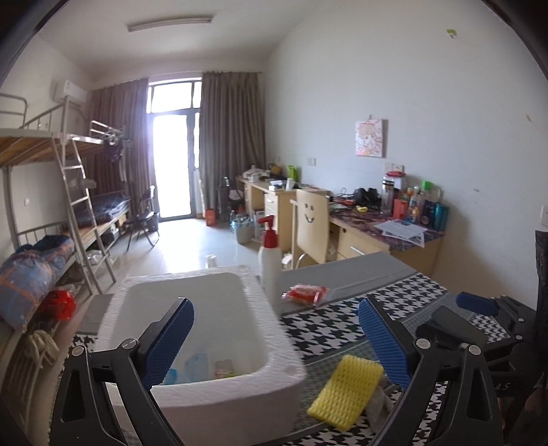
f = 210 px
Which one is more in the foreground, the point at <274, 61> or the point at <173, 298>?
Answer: the point at <173, 298>
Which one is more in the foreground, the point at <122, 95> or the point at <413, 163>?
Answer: the point at <413, 163>
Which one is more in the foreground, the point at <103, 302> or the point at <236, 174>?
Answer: the point at <103, 302>
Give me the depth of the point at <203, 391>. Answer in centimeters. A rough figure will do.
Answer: 10 centimetres
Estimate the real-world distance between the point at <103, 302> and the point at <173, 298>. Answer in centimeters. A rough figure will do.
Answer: 35 centimetres
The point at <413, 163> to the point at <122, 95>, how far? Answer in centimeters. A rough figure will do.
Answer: 418 centimetres
